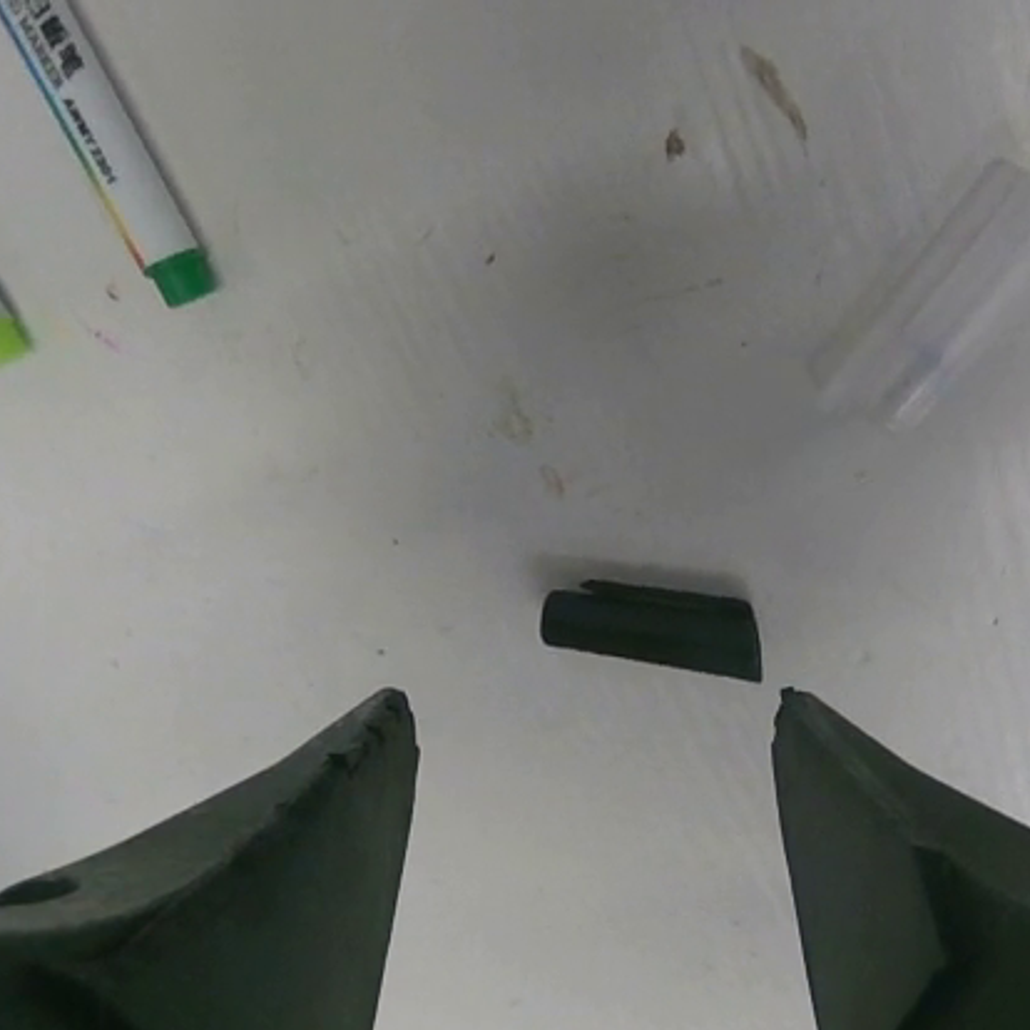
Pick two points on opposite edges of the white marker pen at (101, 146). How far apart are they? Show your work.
Real span ≈ 1.1 cm
Edges: (79, 158), (136, 128)
Span in the image = sqrt((136 - 79)^2 + (158 - 128)^2) = 64 px
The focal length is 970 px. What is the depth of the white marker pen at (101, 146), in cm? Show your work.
Distance = focal length * real span / span in the image = 970 * 1.1 / 64 = 16.7 cm
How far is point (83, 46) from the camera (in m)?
0.16
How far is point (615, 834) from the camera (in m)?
0.21
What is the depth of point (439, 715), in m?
0.21
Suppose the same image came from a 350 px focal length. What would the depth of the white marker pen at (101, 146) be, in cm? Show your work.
Distance = focal length * real span / span in the image = 350 * 1.1 / 64 = 6.0 cm
